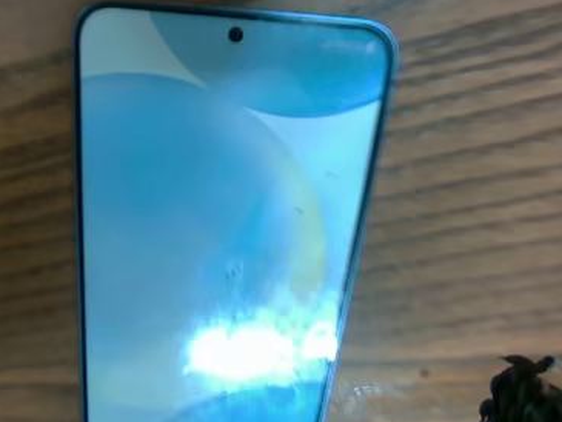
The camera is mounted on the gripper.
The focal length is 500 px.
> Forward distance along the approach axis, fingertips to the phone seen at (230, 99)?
4.8 cm
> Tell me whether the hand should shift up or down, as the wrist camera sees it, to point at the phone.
Up
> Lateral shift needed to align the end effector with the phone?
Right by 0.3 cm
